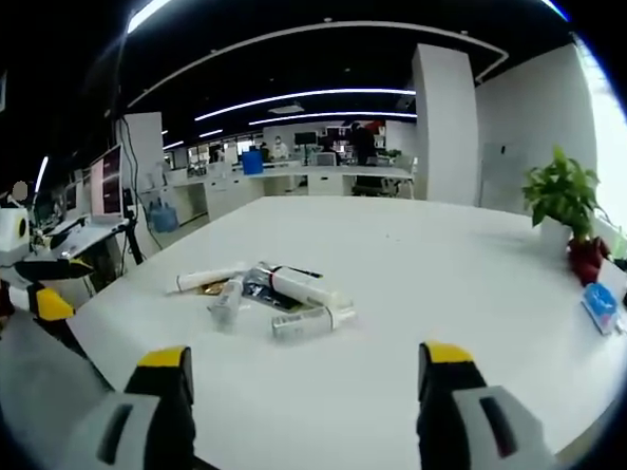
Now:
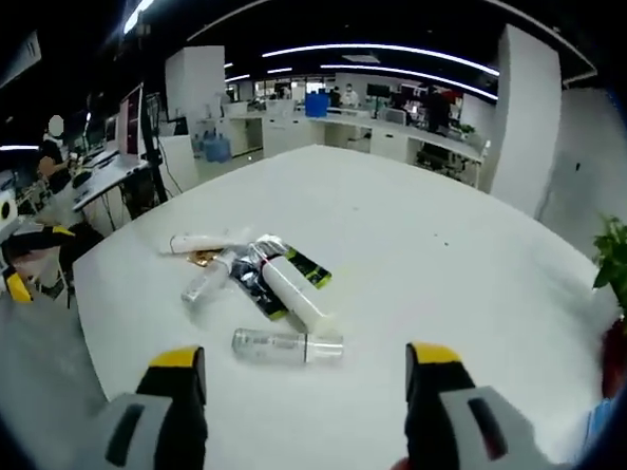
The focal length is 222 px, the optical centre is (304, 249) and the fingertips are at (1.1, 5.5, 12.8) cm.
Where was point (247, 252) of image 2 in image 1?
[251, 275]
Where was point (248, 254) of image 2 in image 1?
[253, 275]
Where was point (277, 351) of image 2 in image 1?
[310, 322]
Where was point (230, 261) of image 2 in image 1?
[241, 282]
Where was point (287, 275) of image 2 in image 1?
[293, 278]
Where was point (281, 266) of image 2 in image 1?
[286, 273]
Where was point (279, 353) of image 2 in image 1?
[312, 325]
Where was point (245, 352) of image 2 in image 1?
[285, 332]
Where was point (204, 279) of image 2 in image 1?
[226, 296]
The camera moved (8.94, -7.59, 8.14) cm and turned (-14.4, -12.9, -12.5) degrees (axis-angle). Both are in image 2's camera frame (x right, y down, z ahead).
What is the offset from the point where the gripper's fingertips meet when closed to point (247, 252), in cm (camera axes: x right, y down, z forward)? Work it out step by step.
Match in image 1: (251, 275)
Lens distortion: small
With the camera's turn undone = (251, 275) rotated by (14.4, 12.9, 12.5) degrees = (303, 213)
Parallax in x = 303 - 247 = 56 px
Pixels from centre = 303 - 304 = -1 px
Depth = (focal length * move right - pixels from centre * move ahead) / parallax = (222 * 8.94 - (-1) * 8.14) / 56 = (1984.68 - (-8.14)) / 56 = 1992.82 / 56 = 35.6 cm
Right of the camera: about -9.3 cm
Down from the camera: about 0.6 cm
From the fingertips = (right, down, depth) - fingertips = (-9.3, 0.6, 35.6) - (1.1, 5.5, 12.8) = (-10.4, -4.9, 22.8) cm
Between the fingers? no
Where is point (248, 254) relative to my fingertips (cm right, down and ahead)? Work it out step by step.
Match in image 1: (253, 275)
Lens distortion: small
With the camera's turn undone = (253, 275) rotated by (14.4, 12.9, 12.5) degrees = (305, 213)
Parallax in x = 305 - 248 = 57 px
Pixels from centre = 305 - 304 = 1 px
Depth = (focal length * move right - pixels from centre * move ahead) / parallax = (222 * 8.94 - 1 * 8.14) / 57 = (1984.68 - 8.14) / 57 = 1976.54 / 57 = 34.7 cm
Right of the camera: about -8.9 cm
Down from the camera: about 0.8 cm
From the fingertips = (right, down, depth) - fingertips = (-8.9, 0.8, 34.7) - (1.1, 5.5, 12.8) = (-10.0, -4.7, 21.9) cm
Between the fingers? no
